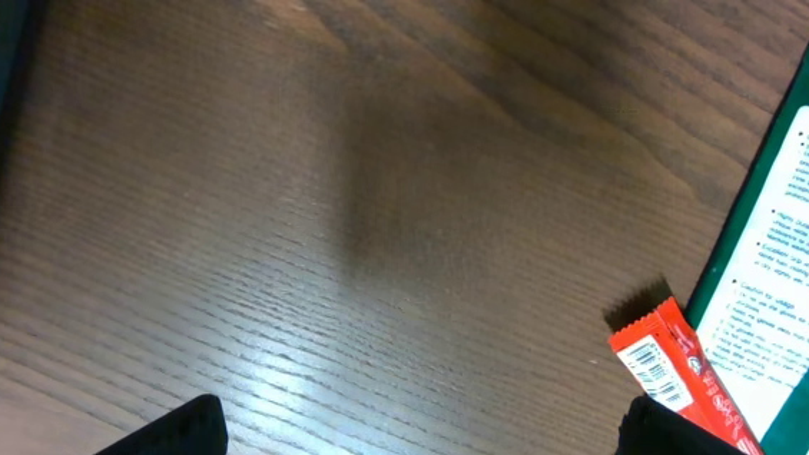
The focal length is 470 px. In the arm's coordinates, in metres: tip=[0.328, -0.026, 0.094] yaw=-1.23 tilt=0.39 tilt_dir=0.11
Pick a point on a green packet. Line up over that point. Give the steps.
Green packet: pixel (781, 309)
Spot straight below the gripper: (396, 319)
Error right in the picture: about 0.161 m
Error up in the picture: about 0.006 m
Picture right, in the arm's axes = (cos(yaw), sin(yaw)) = (cos(-1.23), sin(-1.23)) = (0.334, -0.942)
Picture up, in the arm's axes = (-sin(yaw), cos(yaw)) = (0.942, 0.334)
Move = error right * picture right + error up * picture up = 0.161 * (0.334, -0.942) + 0.006 * (0.942, 0.334) = (0.059, -0.150) m
New position = tip + move = (0.328, -0.026) + (0.059, -0.150) = (0.387, -0.176) m
Distance to move = sqrt(0.059^2 + (-0.150)^2) = 0.161 m
Lined up before the move (within 0.02 m)? 0.161 >= 0.02, so no
